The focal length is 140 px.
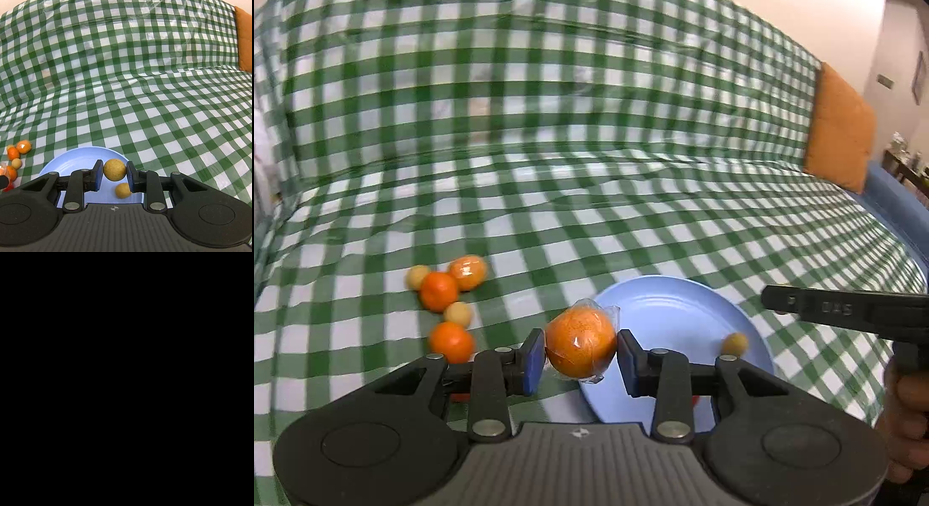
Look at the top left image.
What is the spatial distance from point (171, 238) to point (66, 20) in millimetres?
600

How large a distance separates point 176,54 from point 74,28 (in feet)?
1.404

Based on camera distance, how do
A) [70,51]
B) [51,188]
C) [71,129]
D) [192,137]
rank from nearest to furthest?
1. [51,188]
2. [192,137]
3. [71,129]
4. [70,51]

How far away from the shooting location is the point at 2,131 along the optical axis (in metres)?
0.368

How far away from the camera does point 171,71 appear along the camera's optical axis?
22.17 inches

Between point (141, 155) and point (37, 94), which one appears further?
point (37, 94)

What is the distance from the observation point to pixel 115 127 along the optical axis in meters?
0.352

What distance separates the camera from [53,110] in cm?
42.7

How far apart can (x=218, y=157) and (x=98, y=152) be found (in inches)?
10.09

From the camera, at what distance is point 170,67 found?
0.572 m

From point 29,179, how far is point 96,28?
53.1cm

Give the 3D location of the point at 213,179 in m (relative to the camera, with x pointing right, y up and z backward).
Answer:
(0.171, -0.100, -0.228)

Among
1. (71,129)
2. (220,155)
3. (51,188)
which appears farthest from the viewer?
(71,129)

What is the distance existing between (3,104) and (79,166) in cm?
49.7

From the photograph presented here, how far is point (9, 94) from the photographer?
0.445m

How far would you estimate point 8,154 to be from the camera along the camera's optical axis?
277 mm

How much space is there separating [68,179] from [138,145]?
0.771 ft

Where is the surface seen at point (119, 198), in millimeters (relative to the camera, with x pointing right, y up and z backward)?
(-9, -120, -220)

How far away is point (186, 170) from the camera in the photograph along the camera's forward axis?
25.2cm

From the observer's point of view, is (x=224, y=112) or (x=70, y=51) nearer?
(x=224, y=112)

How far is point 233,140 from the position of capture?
285mm

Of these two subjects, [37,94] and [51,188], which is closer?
[51,188]

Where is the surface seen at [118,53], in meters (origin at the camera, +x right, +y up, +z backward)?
(-0.025, 0.279, -0.509)
